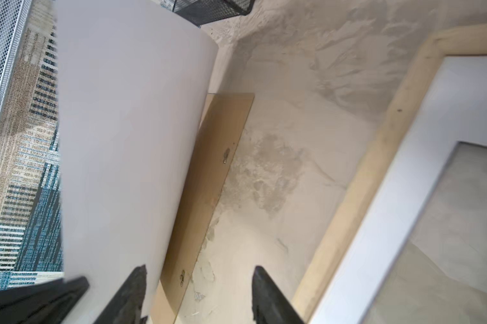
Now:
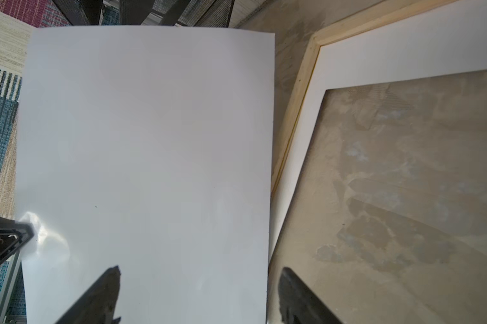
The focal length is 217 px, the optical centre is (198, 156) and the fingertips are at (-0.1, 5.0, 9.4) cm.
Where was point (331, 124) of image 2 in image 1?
[459, 201]
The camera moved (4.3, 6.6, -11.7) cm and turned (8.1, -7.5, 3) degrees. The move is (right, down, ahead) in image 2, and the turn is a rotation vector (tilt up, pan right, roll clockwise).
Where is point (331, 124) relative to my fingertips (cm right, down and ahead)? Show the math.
Same point in image 1: (459, 201)
Lens distortion: small
Corrected for the turn = (459, 201) rotated by (-8.1, 7.5, -3) degrees = (560, 229)
Shift in x = 560 - 331 = 229 px
Pixels from centre = 560 - 198 = 362 px
Depth = (focal length * move right - pixels from centre * move ahead) / shift = (217 * 4.3 - 362 * (-11.7)) / 229 = (933.1 - (-4235.4)) / 229 = 5168.5 / 229 = 22.6 cm
Right of the camera ≈ 13.9 cm
Down from the camera ≈ -3.1 cm
Offset = (right, down, depth) - fingertips = (13.9, -3.1, 22.6) - (-0.1, 5.0, 9.4) = (14.0, -8.1, 13.2) cm
Between the fingers? no
